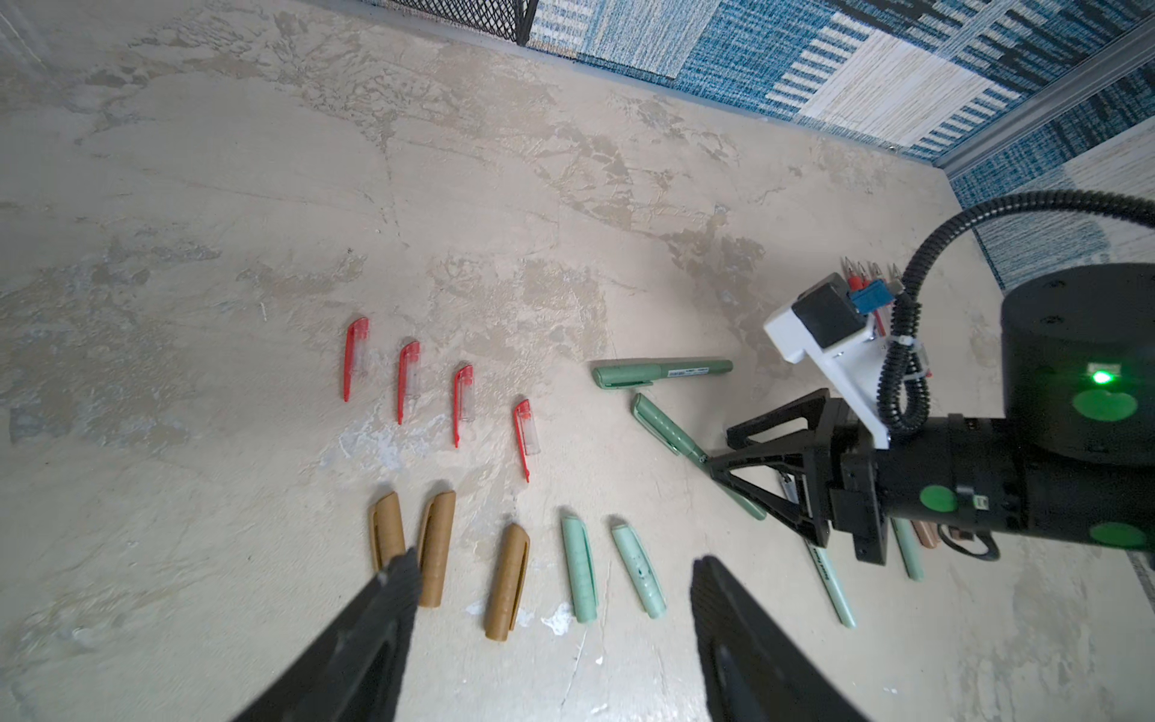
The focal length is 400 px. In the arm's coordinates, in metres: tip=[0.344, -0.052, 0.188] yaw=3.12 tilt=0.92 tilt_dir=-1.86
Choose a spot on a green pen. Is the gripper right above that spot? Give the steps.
Green pen: pixel (623, 374)
Where the gripper would land: (456, 556)
Error right in the image ≈ 0.114 m
Error up in the image ≈ 0.116 m
Image right, in the arm's axes = (cos(yaw), sin(yaw)) = (cos(3.12), sin(3.12)) = (-1.000, 0.022)
Image up, in the arm's axes = (-sin(yaw), cos(yaw)) = (-0.022, -1.000)
Move = error right × image right + error up × image up = 0.114 × (-1.000, 0.022) + 0.116 × (-0.022, -1.000) = (-0.117, -0.113) m
Goal = tip + move = (0.344, -0.052) + (-0.117, -0.113) = (0.227, -0.165) m
Length of the move = √((-0.117)² + (-0.113)²) = 0.163 m
Lined up (within 0.02 m)? 0.163 ≥ 0.02, so no
